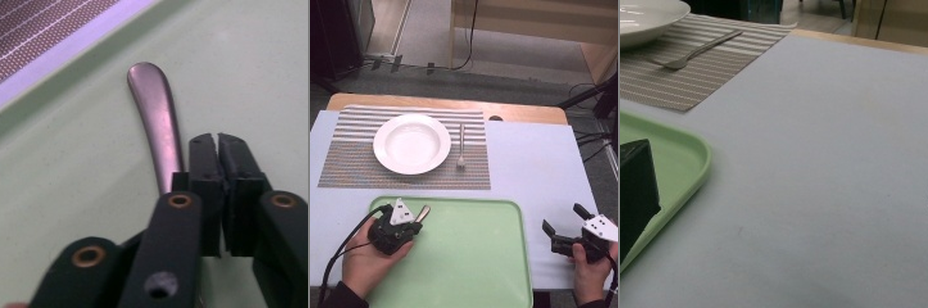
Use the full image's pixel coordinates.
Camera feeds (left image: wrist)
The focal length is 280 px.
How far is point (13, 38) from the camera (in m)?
0.153
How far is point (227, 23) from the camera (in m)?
0.156
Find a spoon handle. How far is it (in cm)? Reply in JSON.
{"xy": [154, 109], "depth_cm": 12.9}
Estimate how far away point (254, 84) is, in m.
0.141
